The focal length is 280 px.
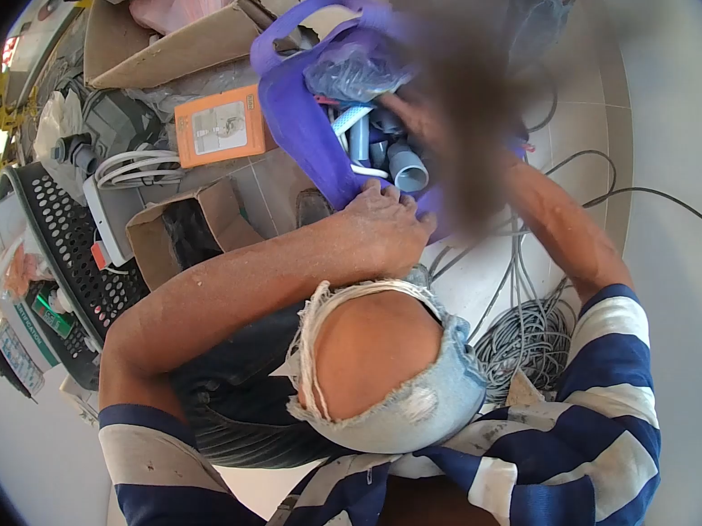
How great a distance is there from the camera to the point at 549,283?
0.606 metres

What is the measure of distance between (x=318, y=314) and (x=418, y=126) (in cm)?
25.8

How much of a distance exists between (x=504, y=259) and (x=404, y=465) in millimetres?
525

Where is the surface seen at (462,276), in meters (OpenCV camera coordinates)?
(0.255, 0.031, 0.599)

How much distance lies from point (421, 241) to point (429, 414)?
0.172 metres

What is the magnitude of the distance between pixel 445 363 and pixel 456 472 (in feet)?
0.307

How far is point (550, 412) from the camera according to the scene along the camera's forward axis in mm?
166

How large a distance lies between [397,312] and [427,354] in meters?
0.030

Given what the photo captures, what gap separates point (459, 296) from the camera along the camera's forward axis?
628 mm

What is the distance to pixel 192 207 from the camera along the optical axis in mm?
464

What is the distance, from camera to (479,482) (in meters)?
0.128

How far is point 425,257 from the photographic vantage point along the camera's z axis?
1.865 feet

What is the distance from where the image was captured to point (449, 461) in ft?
0.495

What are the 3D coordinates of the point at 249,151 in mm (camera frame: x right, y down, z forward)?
(-156, -169, 378)

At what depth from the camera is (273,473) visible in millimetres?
275

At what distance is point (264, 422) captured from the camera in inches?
10.78

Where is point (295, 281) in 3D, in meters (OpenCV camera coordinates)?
(-0.040, 0.013, 0.194)
